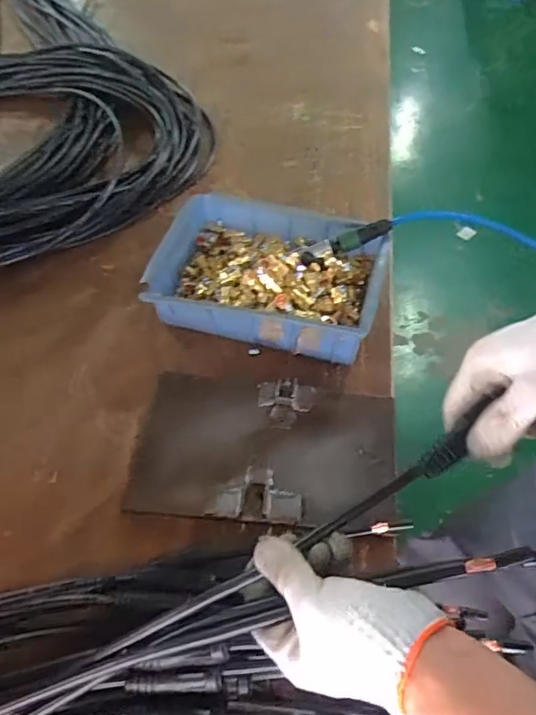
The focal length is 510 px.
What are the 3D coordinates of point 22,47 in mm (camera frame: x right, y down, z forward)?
(-618, -780, 1292)

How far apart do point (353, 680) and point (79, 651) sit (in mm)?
261

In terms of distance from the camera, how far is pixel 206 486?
1.869ft

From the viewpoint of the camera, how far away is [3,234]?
735 millimetres

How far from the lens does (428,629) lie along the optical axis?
315 mm

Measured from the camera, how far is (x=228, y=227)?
79.0 cm

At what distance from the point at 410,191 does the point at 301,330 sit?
175.8cm

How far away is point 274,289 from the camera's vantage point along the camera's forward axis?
666 millimetres

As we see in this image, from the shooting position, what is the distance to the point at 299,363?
694 millimetres

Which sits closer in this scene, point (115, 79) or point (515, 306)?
point (115, 79)

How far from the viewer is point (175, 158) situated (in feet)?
3.040

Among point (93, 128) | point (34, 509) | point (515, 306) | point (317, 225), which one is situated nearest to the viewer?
point (34, 509)

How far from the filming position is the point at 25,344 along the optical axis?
2.256ft

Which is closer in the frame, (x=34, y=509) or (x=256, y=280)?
(x=34, y=509)

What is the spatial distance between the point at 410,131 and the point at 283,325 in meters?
2.129

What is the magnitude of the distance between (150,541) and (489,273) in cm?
163.3

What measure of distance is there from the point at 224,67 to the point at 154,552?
1.074 metres

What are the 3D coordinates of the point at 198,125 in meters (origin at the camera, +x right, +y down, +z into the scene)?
(-0.137, -0.460, 1.016)

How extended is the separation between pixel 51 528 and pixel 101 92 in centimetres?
84.6

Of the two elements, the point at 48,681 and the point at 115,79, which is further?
the point at 115,79

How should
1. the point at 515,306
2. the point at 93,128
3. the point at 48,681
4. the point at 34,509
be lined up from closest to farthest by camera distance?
the point at 48,681 < the point at 34,509 < the point at 93,128 < the point at 515,306

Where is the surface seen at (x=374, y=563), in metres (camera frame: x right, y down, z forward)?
(0.111, 0.215, 0.532)

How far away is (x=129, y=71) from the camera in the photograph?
1.043 m
